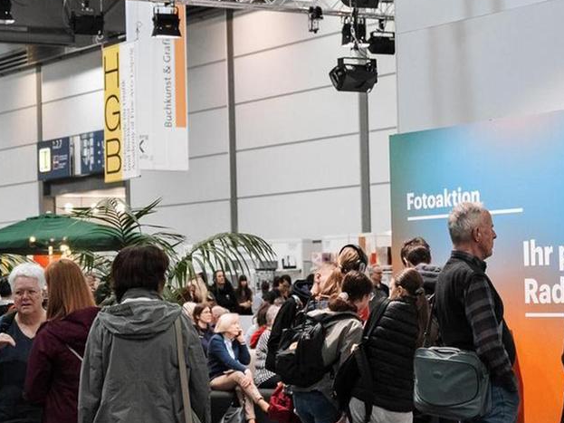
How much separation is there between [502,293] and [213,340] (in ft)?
12.4

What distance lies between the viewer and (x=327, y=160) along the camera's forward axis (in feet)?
63.9

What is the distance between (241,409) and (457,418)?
285 inches

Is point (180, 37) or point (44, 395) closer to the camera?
point (44, 395)

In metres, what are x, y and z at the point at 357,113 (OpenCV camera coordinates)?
(0.96, -1.25, 18.96)

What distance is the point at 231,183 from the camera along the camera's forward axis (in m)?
21.6

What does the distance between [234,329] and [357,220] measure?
22.1ft

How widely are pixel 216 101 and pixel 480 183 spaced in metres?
14.2

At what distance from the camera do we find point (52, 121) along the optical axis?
83.2 ft

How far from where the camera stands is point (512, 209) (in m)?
7.70

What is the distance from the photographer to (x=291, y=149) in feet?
66.1

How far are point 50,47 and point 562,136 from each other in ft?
61.4

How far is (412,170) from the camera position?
8221 millimetres

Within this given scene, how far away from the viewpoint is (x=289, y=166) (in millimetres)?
20213

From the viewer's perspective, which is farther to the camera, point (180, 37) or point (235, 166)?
point (235, 166)

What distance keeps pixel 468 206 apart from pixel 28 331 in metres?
1.89

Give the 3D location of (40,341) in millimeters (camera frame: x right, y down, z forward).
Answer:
(-877, 471, 5452)

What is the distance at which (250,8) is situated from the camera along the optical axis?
17660 mm

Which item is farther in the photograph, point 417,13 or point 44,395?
point 417,13

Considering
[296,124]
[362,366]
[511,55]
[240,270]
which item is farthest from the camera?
[296,124]

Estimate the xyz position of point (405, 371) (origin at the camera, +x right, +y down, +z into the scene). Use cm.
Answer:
(55, 72, 662)

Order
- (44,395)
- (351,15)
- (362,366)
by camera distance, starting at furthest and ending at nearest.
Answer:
1. (351,15)
2. (362,366)
3. (44,395)

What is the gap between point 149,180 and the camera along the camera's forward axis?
23.2 m
